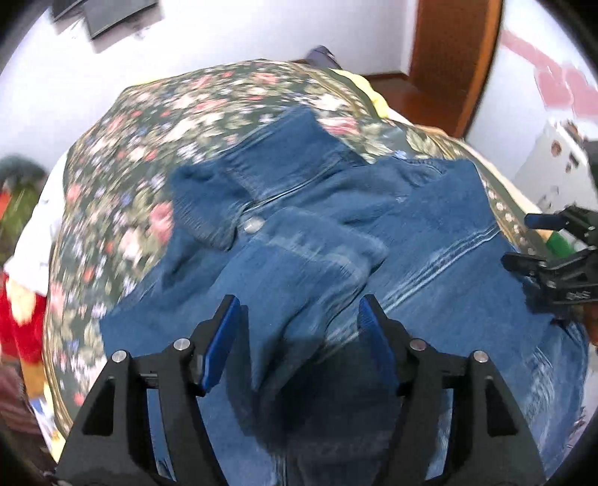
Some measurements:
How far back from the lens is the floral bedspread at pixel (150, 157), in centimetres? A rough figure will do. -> Roughly 27 centimetres from the viewpoint.
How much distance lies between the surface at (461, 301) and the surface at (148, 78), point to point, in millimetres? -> Roughly 1550 millimetres in a straight line.
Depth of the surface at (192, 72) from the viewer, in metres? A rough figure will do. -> 0.50 metres from the camera.
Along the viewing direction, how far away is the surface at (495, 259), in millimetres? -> I'd estimate 147 millimetres.
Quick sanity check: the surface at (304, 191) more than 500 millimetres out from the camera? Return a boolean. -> false
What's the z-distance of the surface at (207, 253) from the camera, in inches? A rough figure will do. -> Depth: 9 inches.
